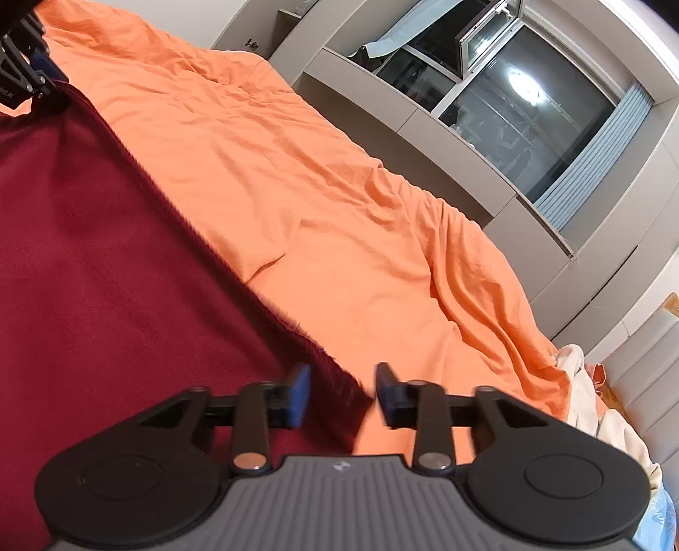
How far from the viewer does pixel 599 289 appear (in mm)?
1325

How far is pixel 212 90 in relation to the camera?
711mm

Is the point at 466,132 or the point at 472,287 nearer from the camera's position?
the point at 472,287

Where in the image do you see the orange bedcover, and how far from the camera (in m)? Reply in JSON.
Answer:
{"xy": [340, 190], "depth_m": 0.680}

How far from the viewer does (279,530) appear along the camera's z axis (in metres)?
0.039

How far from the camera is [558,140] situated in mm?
1825

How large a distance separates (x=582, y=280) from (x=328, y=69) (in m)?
1.839

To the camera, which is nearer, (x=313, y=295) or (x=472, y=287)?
(x=313, y=295)

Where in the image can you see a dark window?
(522, 97)

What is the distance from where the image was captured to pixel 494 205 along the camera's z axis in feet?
4.684

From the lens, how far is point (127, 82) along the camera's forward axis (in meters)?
0.405

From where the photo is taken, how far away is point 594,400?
0.578m

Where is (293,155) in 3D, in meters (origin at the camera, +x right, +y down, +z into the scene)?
(-0.119, -0.335, 0.697)

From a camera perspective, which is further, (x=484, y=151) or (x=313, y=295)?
(x=484, y=151)

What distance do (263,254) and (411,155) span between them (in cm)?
153.2

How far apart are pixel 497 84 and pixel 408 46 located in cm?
73.9

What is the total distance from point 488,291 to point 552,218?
156.7cm

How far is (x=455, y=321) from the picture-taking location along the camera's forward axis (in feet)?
1.931

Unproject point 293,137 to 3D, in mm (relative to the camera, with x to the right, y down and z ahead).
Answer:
(-132, -418, 752)
